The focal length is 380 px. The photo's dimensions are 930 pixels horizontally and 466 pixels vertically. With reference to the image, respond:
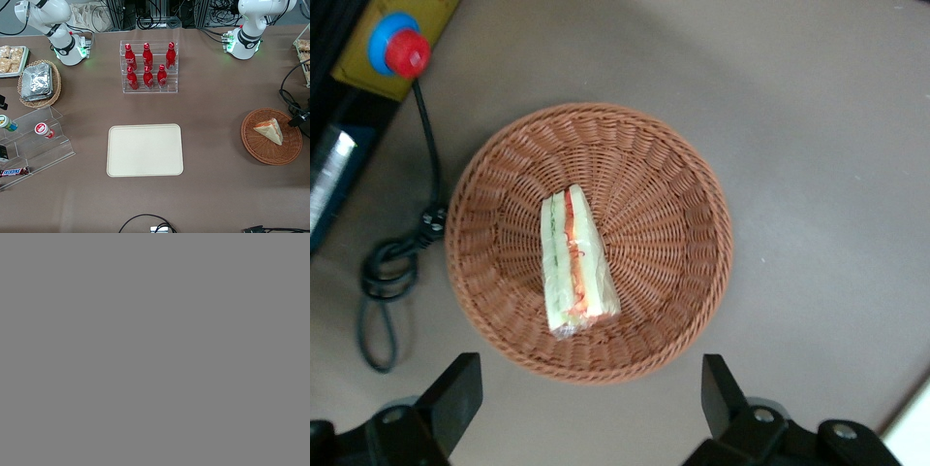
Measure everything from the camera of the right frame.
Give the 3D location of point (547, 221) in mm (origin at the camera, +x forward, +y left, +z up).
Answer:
(388, 77, 18)

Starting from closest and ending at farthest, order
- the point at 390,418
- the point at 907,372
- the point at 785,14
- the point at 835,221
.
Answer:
the point at 390,418, the point at 785,14, the point at 835,221, the point at 907,372

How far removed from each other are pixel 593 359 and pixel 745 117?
1.048ft

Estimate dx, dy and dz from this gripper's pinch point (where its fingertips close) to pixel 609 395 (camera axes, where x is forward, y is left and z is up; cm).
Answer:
(30.7, 0.4, -14.5)

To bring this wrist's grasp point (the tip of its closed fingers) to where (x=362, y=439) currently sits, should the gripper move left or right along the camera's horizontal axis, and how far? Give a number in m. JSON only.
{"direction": "left", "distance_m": 0.057}

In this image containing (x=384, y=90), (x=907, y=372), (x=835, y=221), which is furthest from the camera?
(x=907, y=372)

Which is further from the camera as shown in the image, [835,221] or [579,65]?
[835,221]

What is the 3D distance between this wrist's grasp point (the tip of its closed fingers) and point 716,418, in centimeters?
6.0

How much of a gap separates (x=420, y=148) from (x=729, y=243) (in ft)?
1.165

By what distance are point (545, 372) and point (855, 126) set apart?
441 mm

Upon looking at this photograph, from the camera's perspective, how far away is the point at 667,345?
0.401 m

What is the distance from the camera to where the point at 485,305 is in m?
0.406

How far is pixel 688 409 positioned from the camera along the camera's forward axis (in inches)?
18.67

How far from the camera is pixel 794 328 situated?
0.458m

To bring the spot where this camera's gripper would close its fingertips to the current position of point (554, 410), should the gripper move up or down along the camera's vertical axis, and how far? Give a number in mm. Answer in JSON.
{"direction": "down", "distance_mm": 165}

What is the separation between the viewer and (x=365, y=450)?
9.5 cm

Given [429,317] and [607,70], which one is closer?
[607,70]

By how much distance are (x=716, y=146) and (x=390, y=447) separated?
0.403 metres

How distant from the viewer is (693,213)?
1.344 ft

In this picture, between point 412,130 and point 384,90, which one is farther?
point 412,130

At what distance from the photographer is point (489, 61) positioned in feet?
1.340

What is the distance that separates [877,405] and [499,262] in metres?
0.502

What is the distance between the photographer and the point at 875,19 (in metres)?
0.406

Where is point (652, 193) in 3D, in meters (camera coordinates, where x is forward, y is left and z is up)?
(0.419, -0.033, 0.050)

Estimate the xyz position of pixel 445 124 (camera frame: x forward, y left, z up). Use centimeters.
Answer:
(41.8, 19.7, 12.6)

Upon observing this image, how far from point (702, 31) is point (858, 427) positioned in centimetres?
41.4

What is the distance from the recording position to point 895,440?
0.479 metres
